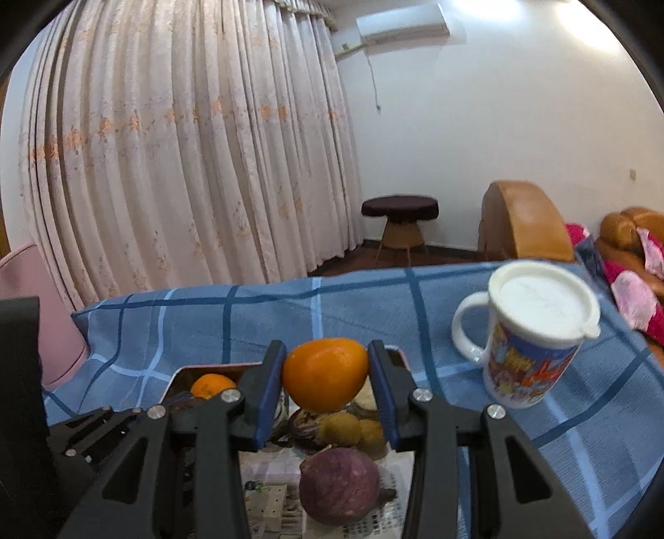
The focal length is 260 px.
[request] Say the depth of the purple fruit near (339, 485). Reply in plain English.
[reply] The distance between the lens and the purple fruit near (339, 485) is 3.9 in.
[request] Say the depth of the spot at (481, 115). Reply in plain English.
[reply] The distance between the lens and the spot at (481, 115) is 58.0 in.
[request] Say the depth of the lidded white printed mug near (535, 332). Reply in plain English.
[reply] The distance between the lens and the lidded white printed mug near (535, 332) is 4.4 in.
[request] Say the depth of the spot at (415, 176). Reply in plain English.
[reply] The distance between the lens and the spot at (415, 176) is 83.2 in.
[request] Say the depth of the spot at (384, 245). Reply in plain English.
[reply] The distance between the lens and the spot at (384, 245) is 79.8 in.
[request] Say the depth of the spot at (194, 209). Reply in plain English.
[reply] The distance between the lens and the spot at (194, 209) is 44.8 in.
